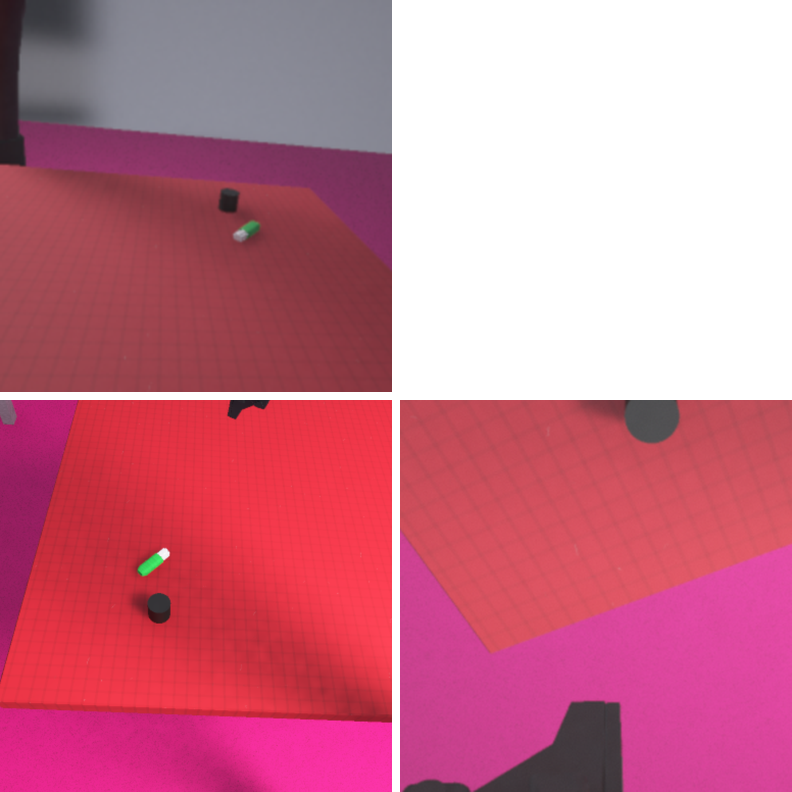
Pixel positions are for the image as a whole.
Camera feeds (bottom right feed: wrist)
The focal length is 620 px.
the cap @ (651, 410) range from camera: 33 centimeters
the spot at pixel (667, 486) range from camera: 38 centimeters
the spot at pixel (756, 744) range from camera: 181 centimeters
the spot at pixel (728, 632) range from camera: 159 centimeters
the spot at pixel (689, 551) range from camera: 41 centimeters
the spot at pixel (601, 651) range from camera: 164 centimeters
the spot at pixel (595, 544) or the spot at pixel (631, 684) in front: The spot at pixel (595, 544)
